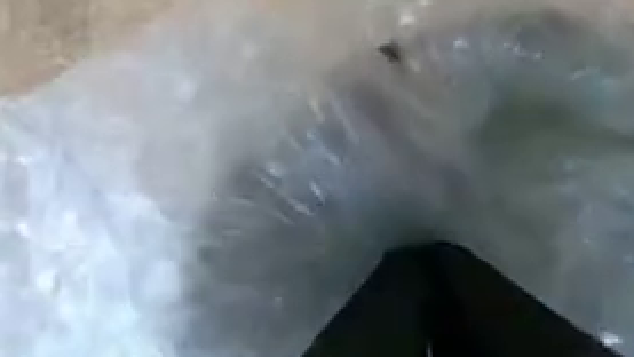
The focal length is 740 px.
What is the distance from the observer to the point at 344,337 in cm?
7.5

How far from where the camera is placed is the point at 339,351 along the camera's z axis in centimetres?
7.2

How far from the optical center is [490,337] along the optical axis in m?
0.075

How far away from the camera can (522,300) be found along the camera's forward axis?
0.085 metres

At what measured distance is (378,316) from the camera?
8.0cm

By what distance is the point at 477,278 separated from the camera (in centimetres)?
9.2

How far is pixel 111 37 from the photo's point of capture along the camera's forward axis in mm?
193

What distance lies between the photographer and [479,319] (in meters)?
0.080
